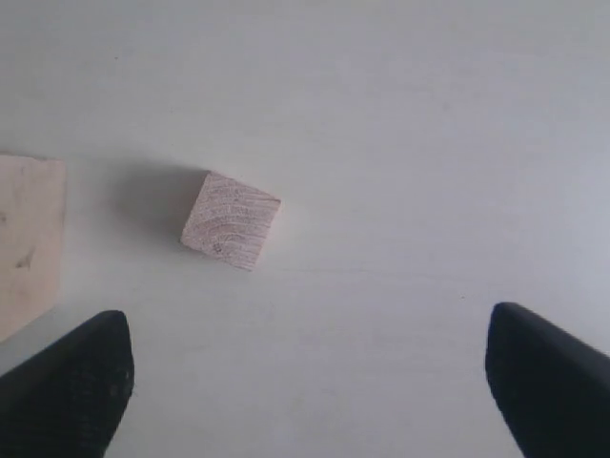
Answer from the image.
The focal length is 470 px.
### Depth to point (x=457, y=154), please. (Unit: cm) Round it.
Roughly 28 cm from the viewpoint.

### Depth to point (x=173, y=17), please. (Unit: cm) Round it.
Roughly 26 cm from the viewpoint.

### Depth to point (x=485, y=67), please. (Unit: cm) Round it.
Roughly 28 cm from the viewpoint.

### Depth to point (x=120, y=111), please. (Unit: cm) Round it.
Roughly 26 cm from the viewpoint.

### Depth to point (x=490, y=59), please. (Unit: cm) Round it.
Roughly 28 cm from the viewpoint.

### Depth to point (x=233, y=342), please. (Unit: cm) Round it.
Roughly 27 cm from the viewpoint.

